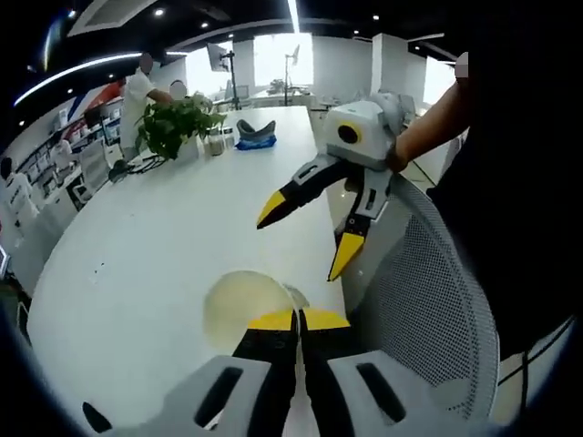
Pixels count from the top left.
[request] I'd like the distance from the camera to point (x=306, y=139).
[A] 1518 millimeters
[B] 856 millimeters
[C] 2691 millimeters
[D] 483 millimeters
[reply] B
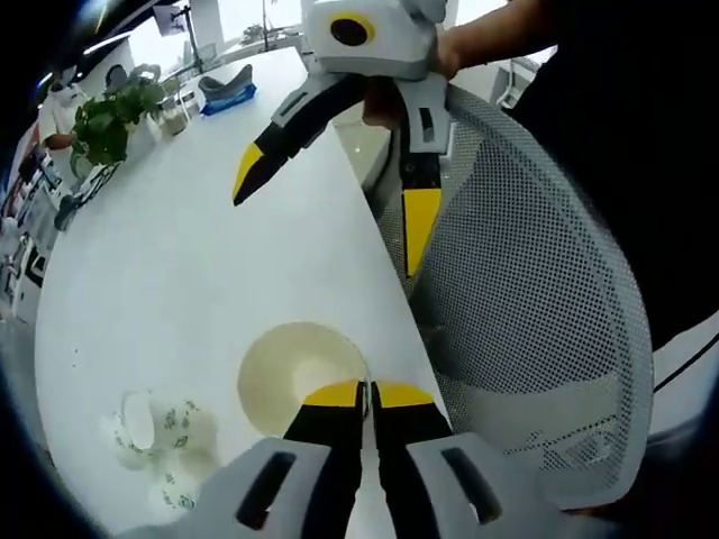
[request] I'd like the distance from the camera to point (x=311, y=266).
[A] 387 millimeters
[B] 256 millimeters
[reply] B
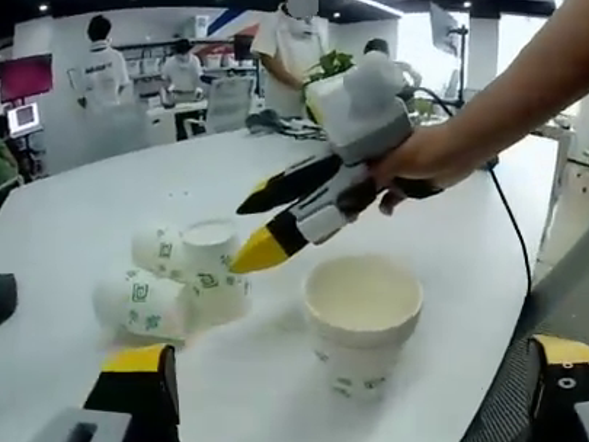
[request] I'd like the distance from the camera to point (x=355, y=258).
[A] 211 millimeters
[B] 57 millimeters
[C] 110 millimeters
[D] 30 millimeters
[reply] A
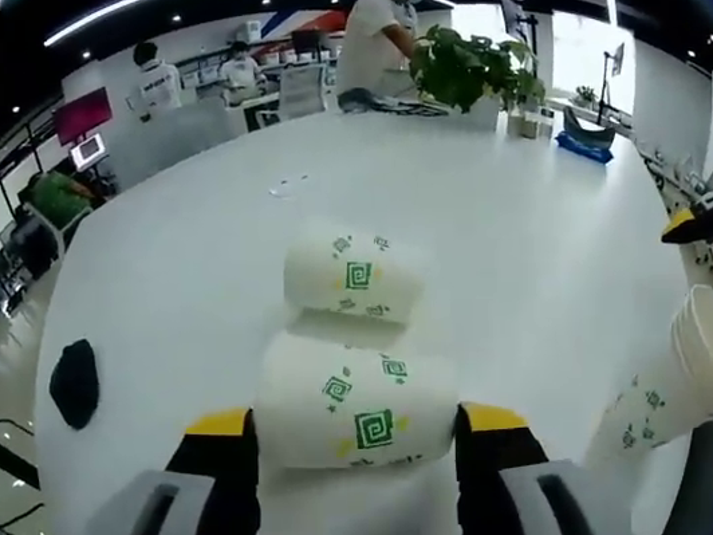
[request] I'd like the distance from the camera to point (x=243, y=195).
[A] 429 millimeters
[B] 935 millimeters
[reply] A
